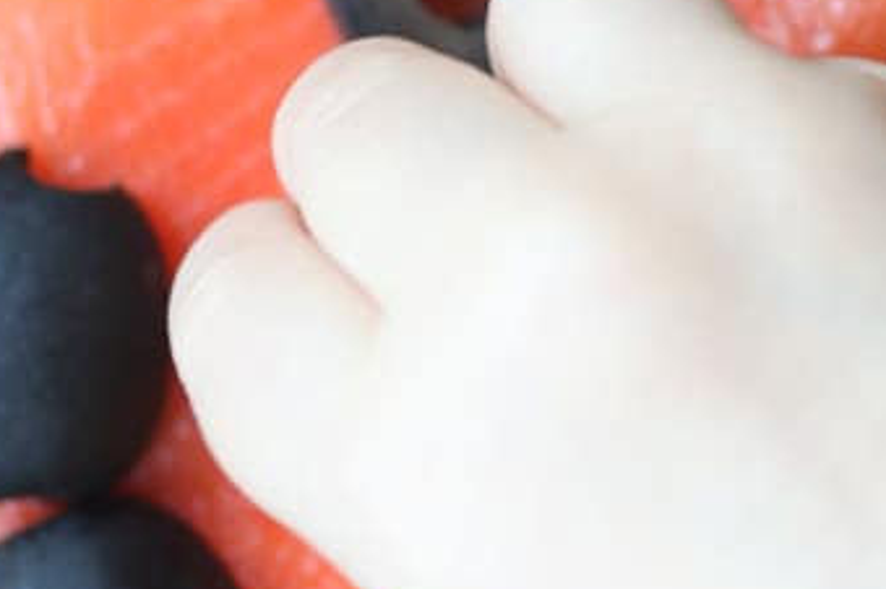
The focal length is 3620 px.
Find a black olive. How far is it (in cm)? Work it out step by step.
Location: (27, 337)
Edge pixels: (11, 496), (22, 152)
Size in the image = √((22 - 11)² + (496 - 152)²) = 344 px
Real size ≈ 2.3 cm
Distance = focal length · real size / size in the image = 3620 · 2.3 / 344 = 24.2 cm
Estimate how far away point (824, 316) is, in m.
0.208
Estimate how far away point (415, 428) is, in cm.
20.9
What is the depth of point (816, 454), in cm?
20.8
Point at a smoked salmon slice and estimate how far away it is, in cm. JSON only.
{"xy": [175, 113], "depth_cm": 25.6}
